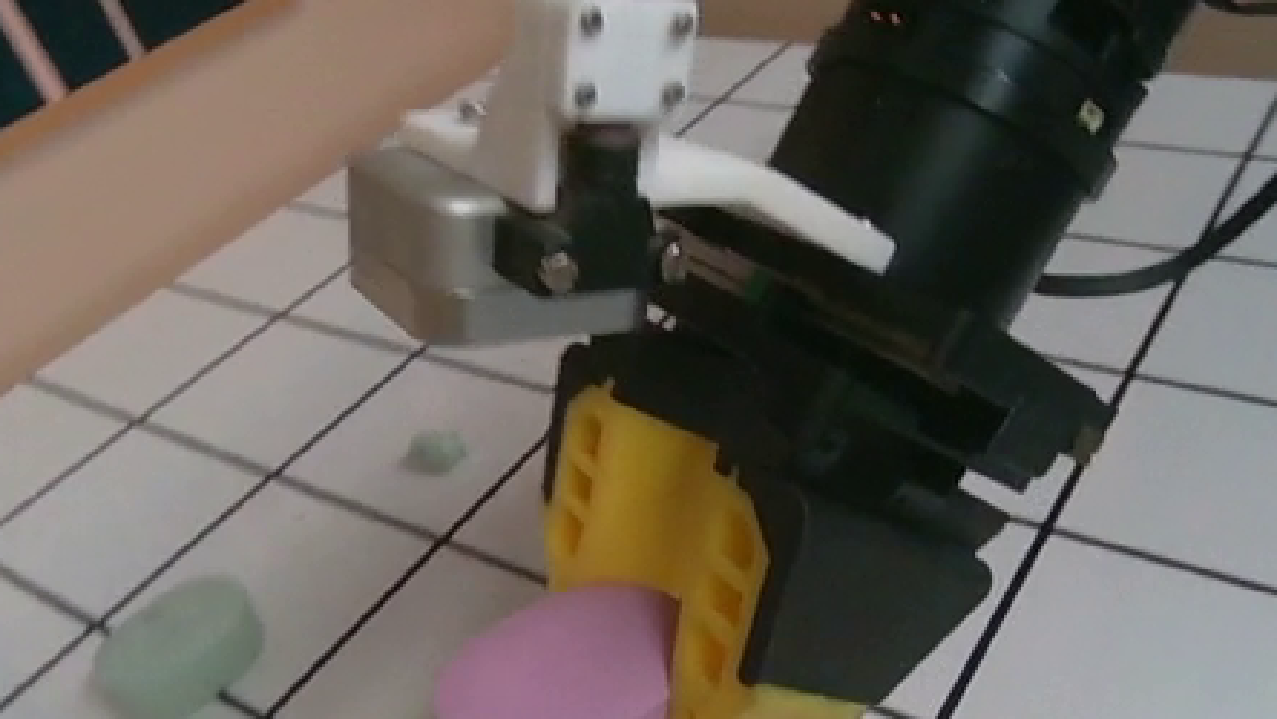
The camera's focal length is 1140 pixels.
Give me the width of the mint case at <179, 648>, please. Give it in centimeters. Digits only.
4.2
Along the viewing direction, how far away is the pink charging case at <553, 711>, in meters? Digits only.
0.220
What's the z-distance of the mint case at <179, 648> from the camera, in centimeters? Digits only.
39.5
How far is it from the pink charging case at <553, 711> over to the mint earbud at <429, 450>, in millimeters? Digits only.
273
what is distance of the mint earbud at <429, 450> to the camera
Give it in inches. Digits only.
18.8
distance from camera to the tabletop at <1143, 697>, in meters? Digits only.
0.342
